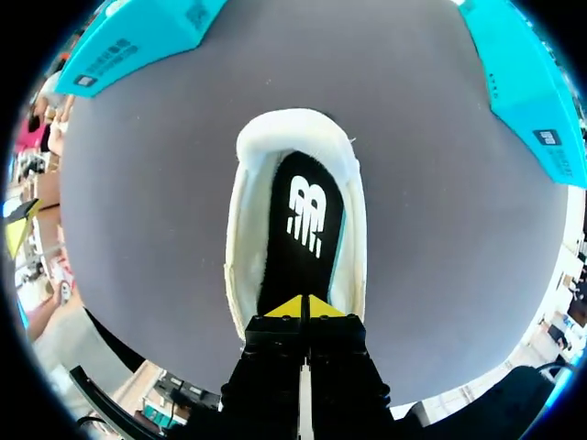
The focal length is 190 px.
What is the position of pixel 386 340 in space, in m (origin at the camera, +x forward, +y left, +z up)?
(0.220, -0.112, -0.161)

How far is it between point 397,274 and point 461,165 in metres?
0.15

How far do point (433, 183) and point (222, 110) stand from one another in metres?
0.23

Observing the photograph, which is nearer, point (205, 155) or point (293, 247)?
point (293, 247)

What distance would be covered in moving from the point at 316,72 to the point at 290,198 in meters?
0.14

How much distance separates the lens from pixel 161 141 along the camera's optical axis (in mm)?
168

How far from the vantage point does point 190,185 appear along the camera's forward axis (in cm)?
18.0

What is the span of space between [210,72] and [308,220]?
0.20 m

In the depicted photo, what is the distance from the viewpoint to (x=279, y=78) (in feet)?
0.50

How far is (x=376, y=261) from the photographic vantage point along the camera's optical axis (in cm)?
19.2

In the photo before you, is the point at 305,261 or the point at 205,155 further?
the point at 205,155

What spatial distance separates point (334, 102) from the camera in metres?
0.16

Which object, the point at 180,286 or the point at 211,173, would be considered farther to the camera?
the point at 180,286

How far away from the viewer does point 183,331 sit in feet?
0.76

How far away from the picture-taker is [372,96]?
15.4cm

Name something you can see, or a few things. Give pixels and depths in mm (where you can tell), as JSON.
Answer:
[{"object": "black insole", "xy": [304, 224], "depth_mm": 145}, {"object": "shoe", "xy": [243, 229]}]

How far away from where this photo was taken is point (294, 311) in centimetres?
9.0

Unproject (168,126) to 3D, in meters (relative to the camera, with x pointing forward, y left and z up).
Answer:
(0.163, 0.164, 0.118)
